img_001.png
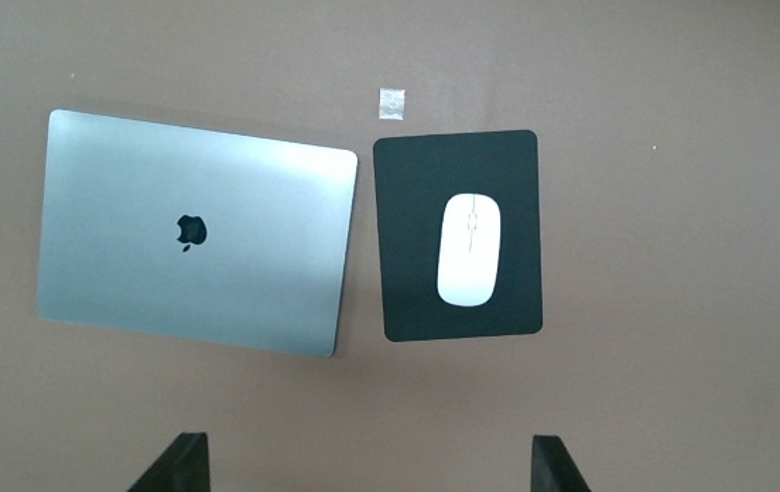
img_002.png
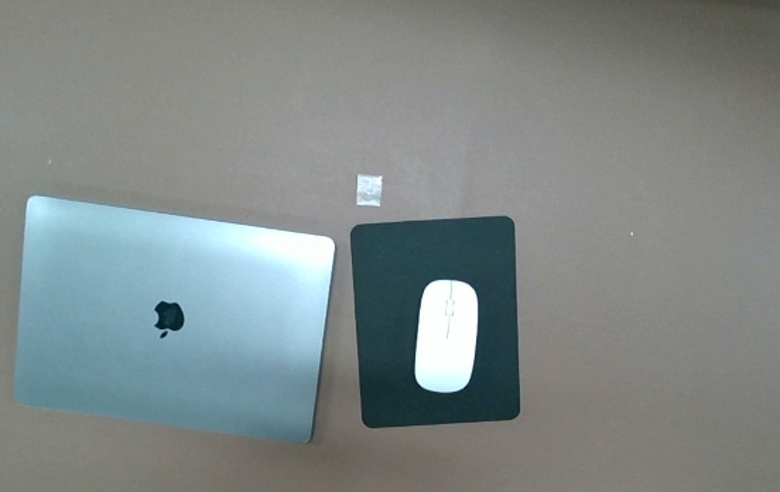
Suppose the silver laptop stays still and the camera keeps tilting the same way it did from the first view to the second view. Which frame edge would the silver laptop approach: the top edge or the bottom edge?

the bottom edge

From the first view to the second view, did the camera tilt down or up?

up

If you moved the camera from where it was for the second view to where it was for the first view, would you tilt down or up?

down

